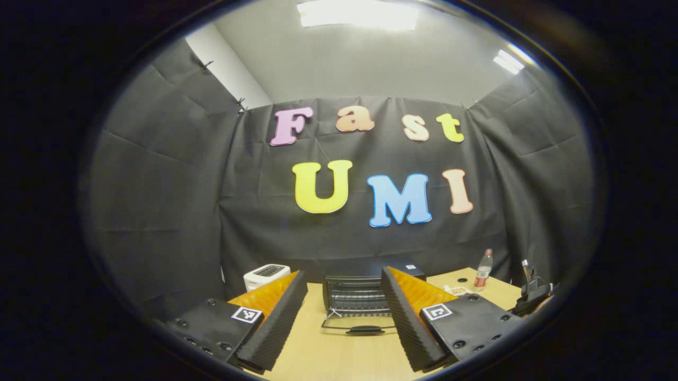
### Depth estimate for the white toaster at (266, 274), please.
22.3 in.

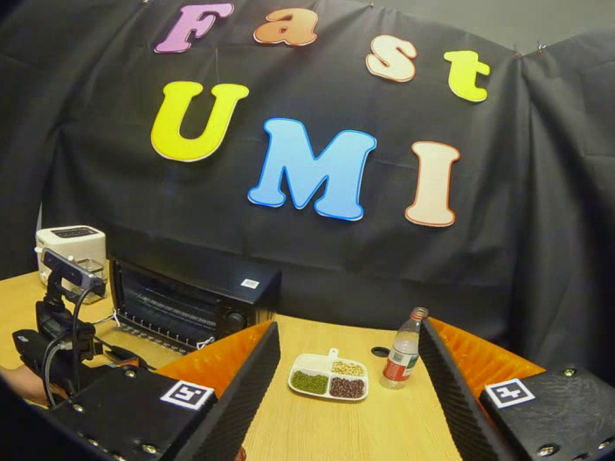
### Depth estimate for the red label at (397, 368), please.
17.7 in.

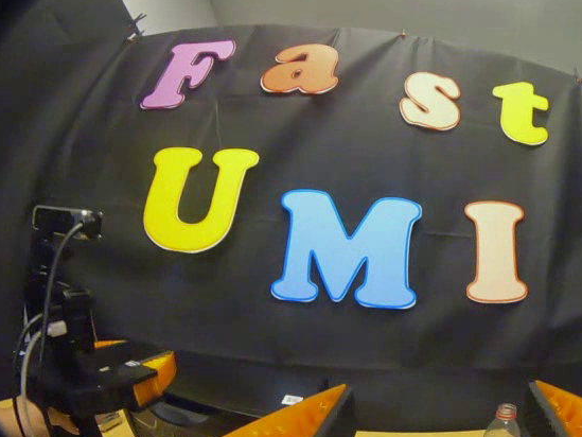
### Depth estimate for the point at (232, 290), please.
32.5 in.

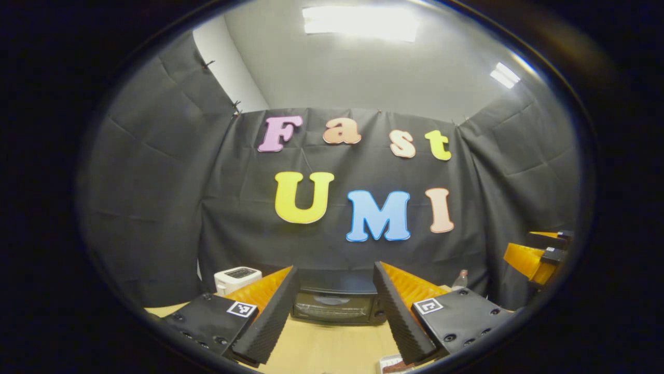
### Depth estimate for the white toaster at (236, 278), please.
19.8 in.

